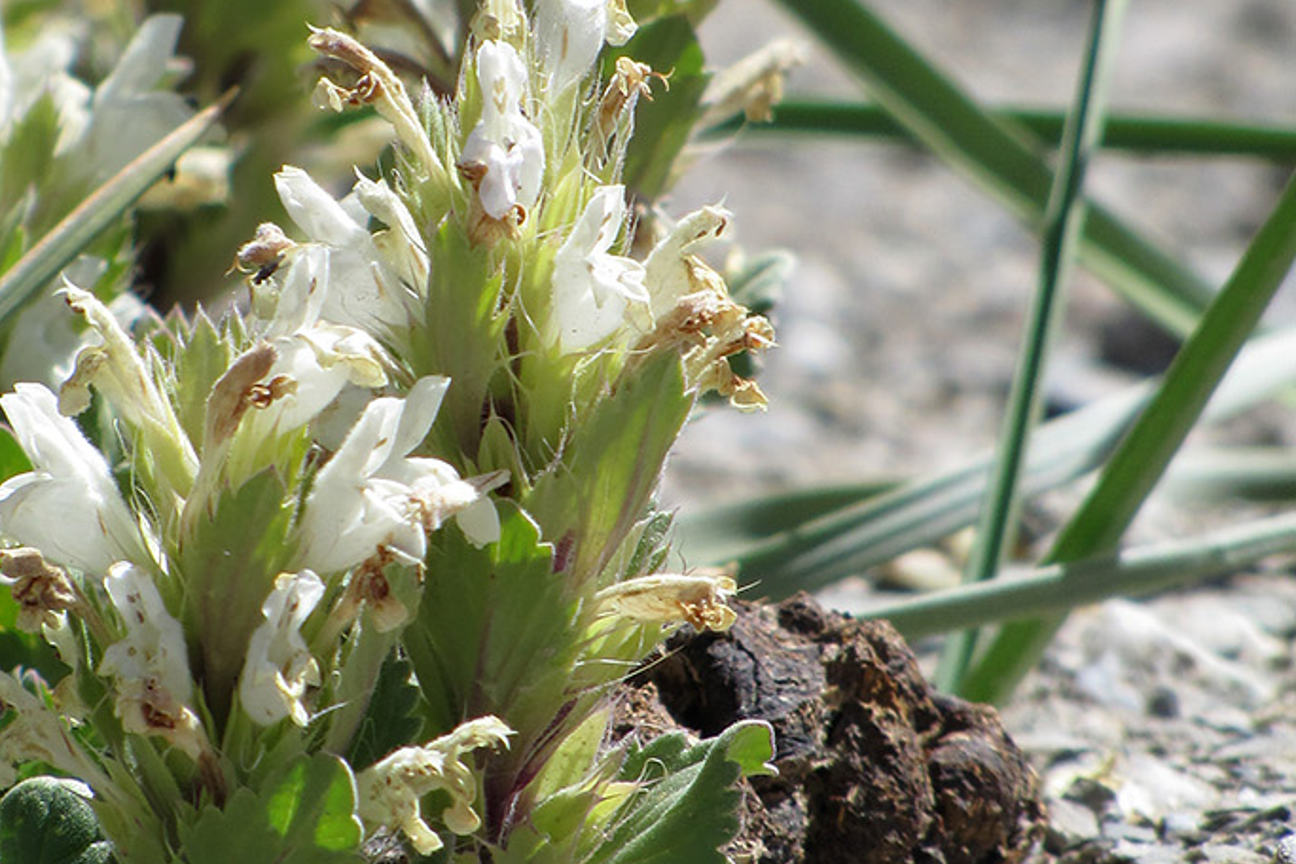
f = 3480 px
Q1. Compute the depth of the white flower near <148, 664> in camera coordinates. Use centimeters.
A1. About 28.5 cm

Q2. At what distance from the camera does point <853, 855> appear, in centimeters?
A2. About 33.6 cm

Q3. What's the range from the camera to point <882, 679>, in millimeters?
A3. About 342 mm

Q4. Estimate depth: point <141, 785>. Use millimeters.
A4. About 296 mm

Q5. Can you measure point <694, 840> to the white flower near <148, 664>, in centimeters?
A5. About 5.1 cm

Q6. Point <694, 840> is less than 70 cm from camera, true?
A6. Yes

